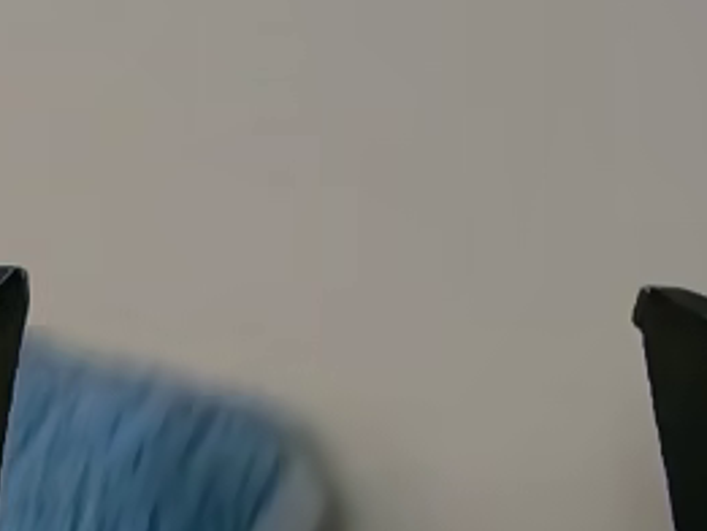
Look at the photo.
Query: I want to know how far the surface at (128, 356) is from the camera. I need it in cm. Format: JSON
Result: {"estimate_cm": 20.6}
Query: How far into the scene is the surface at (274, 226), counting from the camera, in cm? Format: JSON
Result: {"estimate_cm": 21.9}
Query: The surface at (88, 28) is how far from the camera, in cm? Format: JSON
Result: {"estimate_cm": 24.9}
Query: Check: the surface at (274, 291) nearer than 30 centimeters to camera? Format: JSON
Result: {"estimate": true}
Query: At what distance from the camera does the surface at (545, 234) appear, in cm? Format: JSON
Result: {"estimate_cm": 21.8}
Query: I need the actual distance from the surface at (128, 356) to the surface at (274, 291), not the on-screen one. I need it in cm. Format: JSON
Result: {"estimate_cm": 3.1}
